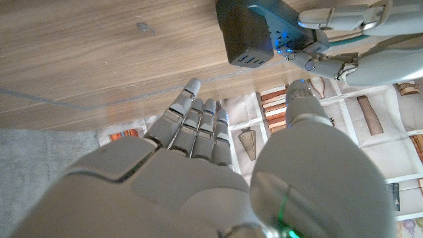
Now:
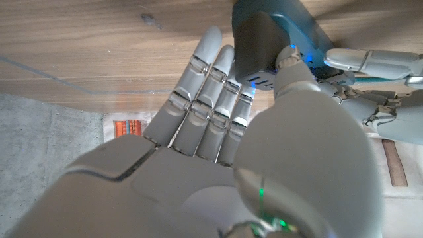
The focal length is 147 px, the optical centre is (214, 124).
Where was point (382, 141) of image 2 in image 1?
[357, 98]
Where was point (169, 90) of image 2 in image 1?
[161, 90]
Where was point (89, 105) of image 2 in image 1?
[83, 123]
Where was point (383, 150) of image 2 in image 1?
[359, 106]
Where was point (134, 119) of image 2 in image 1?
[129, 128]
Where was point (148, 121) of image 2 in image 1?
[143, 128]
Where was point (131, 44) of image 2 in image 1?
[127, 52]
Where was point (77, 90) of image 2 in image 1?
[72, 110]
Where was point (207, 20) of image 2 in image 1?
[194, 18]
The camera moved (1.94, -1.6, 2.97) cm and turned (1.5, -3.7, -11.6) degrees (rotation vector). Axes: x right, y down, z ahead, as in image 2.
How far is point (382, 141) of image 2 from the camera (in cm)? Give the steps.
In image 1: (357, 98)
Lens distortion: small
Without the rotation = (357, 98) rotated by (-1.5, 3.7, 11.6) degrees = (379, 132)
Shift in y = 132 - 141 = -9 px, too small to triangulate
Estimated depth ≈ 56.7 cm
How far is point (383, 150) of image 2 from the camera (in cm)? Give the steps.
In image 1: (359, 106)
Lens distortion: small
Without the rotation = (359, 106) rotated by (-1.5, 3.7, 11.6) degrees = (379, 141)
Shift in y = 141 - 150 = -9 px, too small to triangulate
Estimated depth ≈ 56.3 cm
